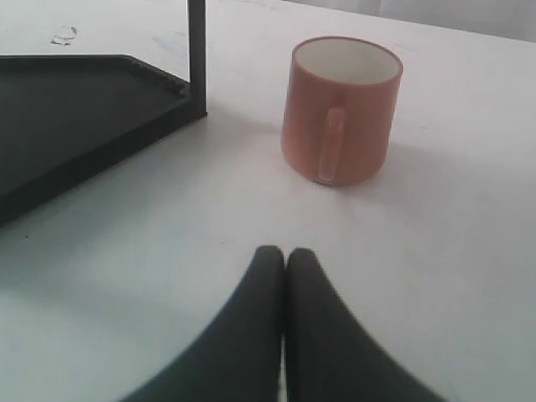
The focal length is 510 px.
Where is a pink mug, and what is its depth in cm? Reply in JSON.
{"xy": [343, 79], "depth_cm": 35.8}
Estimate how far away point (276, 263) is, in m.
0.108
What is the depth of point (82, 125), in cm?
41.9
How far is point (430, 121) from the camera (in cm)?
49.4
